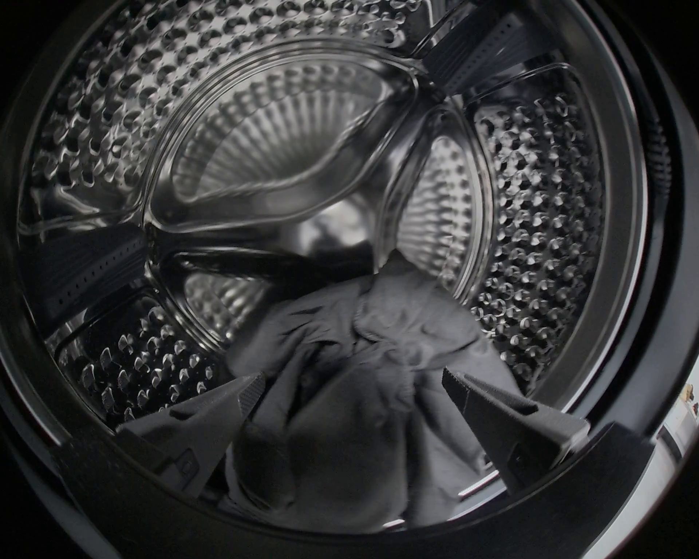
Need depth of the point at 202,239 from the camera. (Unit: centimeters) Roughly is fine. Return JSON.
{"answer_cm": 18}

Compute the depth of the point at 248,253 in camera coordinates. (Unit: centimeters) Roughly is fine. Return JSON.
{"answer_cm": 19}

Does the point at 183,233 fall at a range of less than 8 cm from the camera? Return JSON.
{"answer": false}

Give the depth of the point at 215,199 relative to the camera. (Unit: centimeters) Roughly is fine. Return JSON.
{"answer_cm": 17}

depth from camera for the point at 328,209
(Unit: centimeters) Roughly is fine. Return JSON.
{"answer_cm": 18}

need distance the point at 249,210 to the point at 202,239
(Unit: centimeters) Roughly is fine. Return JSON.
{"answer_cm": 7}

